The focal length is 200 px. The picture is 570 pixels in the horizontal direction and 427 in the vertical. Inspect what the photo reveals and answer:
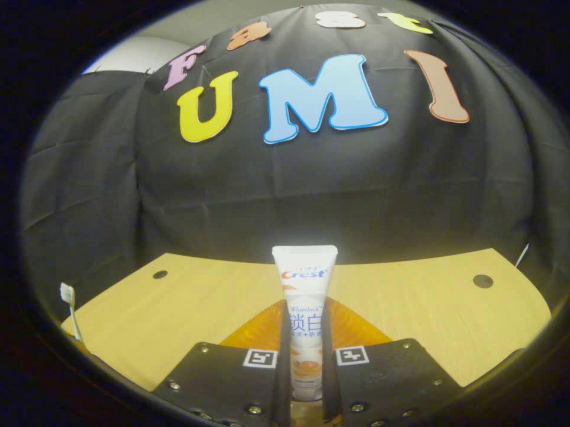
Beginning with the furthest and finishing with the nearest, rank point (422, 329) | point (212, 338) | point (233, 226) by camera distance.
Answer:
point (233, 226), point (212, 338), point (422, 329)

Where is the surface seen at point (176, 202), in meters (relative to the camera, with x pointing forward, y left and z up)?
(0.676, 0.440, 0.053)

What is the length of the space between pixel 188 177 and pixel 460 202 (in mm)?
873

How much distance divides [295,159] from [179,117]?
597 mm

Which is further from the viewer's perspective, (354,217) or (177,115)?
(177,115)

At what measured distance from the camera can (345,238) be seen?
46.9 cm

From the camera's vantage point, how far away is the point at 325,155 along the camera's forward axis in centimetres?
44.8

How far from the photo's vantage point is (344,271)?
37.4 centimetres

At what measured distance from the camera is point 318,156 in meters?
0.455

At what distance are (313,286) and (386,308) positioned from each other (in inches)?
8.31

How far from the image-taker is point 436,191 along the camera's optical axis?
35.9 centimetres

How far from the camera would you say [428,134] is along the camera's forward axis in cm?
33.0

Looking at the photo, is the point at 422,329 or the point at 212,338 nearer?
the point at 422,329

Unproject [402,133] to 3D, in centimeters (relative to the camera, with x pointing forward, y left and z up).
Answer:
(35.7, -27.6, 22.4)

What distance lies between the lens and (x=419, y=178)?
14.55 inches

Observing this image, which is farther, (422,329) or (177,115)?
(177,115)

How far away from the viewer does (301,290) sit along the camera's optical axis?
0.126 meters

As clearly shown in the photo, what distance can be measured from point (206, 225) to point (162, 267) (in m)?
0.232

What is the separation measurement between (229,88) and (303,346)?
0.784m

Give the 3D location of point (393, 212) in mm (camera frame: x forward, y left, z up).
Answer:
(412, -263, 6)

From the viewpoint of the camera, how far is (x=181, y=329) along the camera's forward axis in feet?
0.783

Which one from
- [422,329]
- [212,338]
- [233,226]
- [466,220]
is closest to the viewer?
[422,329]

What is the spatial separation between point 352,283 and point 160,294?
17.17 inches
